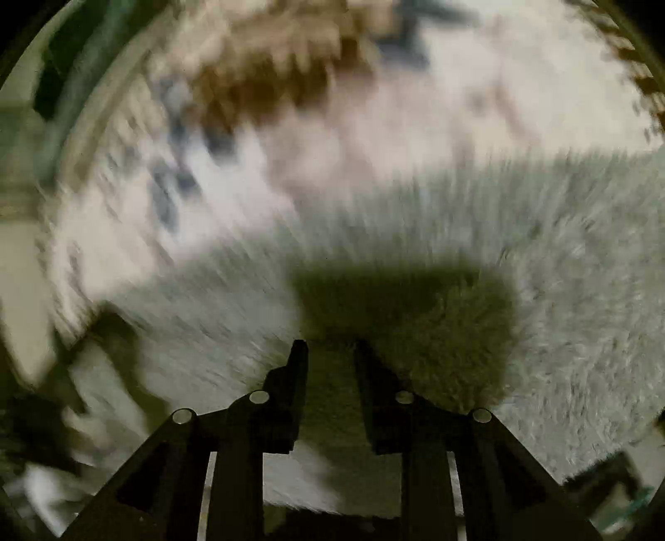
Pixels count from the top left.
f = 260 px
<question>Out of point (264, 405) and point (164, 146), which is closer in?</question>
<answer>point (264, 405)</answer>
<question>So how far is point (366, 106) from point (148, 205)?</question>
<answer>12 centimetres</answer>
<question>Range to point (348, 372)?</question>
<answer>10 centimetres</answer>
<question>what depth is point (124, 276) at</question>
<answer>13 centimetres</answer>
<question>Find the depth of point (203, 105).</question>
<answer>9 centimetres</answer>
<question>the depth at point (148, 205)?</question>
<answer>11 centimetres</answer>
<question>Range to point (366, 106)?</question>
<answer>7 centimetres</answer>
